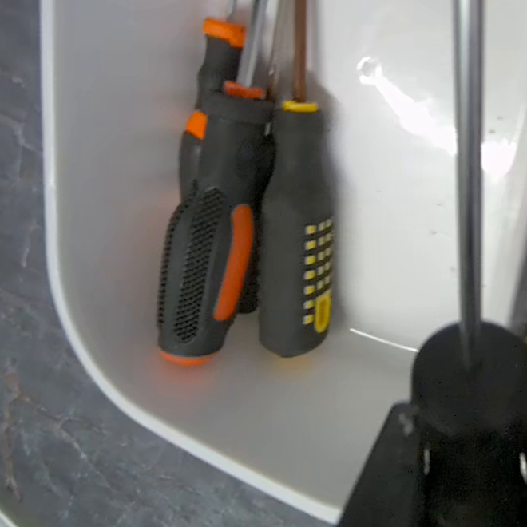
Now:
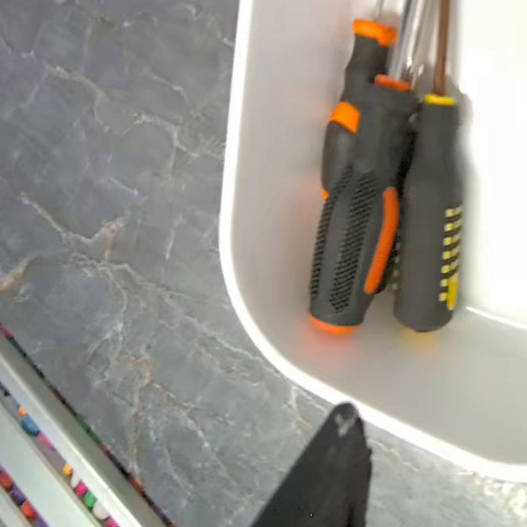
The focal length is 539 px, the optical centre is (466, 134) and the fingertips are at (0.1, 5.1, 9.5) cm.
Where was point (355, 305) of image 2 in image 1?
[206, 334]
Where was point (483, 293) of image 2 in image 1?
[360, 308]
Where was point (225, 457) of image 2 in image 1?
[103, 466]
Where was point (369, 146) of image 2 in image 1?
[215, 161]
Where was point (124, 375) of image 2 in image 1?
out of view
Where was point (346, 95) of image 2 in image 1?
[199, 102]
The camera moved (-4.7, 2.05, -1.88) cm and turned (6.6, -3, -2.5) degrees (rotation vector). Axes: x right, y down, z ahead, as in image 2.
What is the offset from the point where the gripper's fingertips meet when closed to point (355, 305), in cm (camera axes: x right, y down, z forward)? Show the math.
Match in image 1: (206, 334)
Lens distortion: small
Without the rotation = (206, 334) rotated by (-6.6, 3, 2.5) degrees = (218, 391)
Parallax in x = 218 − 355 = -137 px
Pixels from centre = 218 − 466 = -248 px
Depth = (focal length × move right − pixels from centre × move ahead) ÷ parallax = (539 × (-4.7) − (-248) × (-1.88)) ÷ (-137) = (-2533.3 − 466.24) ÷ (-137) = -2999.54 ÷ (-137) = 21.9 cm
Right of the camera ≈ -4.5 cm
Down from the camera ≈ 6.5 cm
Offset = (right, down, depth) − fingertips = (-4.5, 6.5, 21.9) − (0.1, 5.1, 9.5) = (-4.6, 1.4, 12.4) cm
Is that point where the fingertips would close? no
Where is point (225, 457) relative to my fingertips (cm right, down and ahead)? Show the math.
Match in image 1: (103, 466)
Lens distortion: small
Without the rotation = (103, 466) rotated by (-6.6, 3, 2.5) degrees = (100, 528)
Parallax in x = 100 − 225 = -125 px
Pixels from centre = 100 − 466 = -366 px
Depth = (focal length × move right − pixels from centre × move ahead) ÷ parallax = (539 × (-4.7) − (-366) × (-1.88)) ÷ (-125) = (-2533.3 − 688.08) ÷ (-125) = -3221.38 ÷ (-125) = 25.8 cm
Right of the camera ≈ -11.6 cm
Down from the camera ≈ 14.4 cm
Offset = (right, down, depth) − fingertips = (-11.6, 14.4, 25.8) − (0.1, 5.1, 9.5) = (-11.7, 9.3, 16.3) cm
Is that point where the fingertips would close? no
